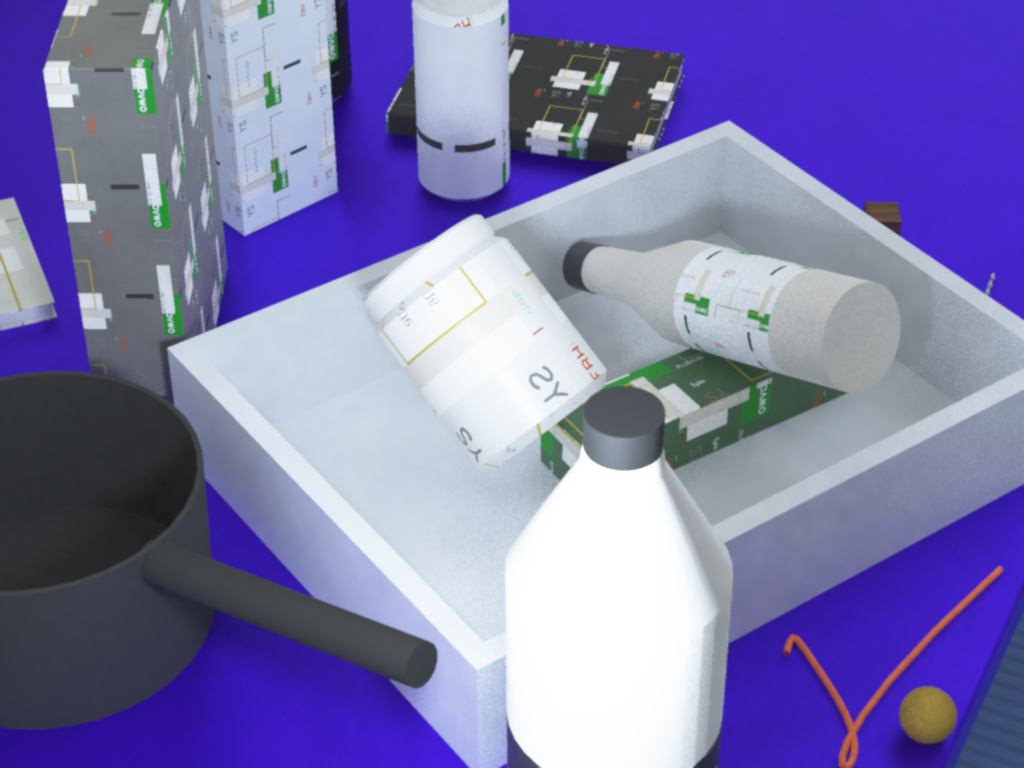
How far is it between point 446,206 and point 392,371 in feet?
0.594

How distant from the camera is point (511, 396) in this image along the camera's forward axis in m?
1.152

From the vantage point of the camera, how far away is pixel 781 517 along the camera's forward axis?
3.693 feet

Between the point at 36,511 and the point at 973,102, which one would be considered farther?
the point at 973,102

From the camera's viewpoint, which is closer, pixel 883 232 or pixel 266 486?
pixel 266 486

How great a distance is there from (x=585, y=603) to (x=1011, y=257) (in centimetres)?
67.9

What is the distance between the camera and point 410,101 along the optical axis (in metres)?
1.544

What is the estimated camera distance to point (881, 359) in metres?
1.198

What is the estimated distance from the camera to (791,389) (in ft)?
4.197

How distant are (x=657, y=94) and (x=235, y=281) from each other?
337 millimetres

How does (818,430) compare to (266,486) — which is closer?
(266,486)

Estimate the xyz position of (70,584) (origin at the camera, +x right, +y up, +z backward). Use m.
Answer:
(-0.209, -0.095, -1.058)

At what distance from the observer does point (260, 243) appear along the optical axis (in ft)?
4.723

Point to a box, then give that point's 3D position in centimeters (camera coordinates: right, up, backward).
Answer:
(138,180), at (-19.8, 10.8, -118.9)

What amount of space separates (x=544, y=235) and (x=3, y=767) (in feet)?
1.509

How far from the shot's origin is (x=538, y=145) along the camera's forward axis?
1.517 metres

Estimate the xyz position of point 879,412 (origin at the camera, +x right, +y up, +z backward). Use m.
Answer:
(0.213, -0.017, -1.298)

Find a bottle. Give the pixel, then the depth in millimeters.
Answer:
(750, 308), 1207 millimeters

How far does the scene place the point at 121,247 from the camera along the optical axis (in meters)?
1.216
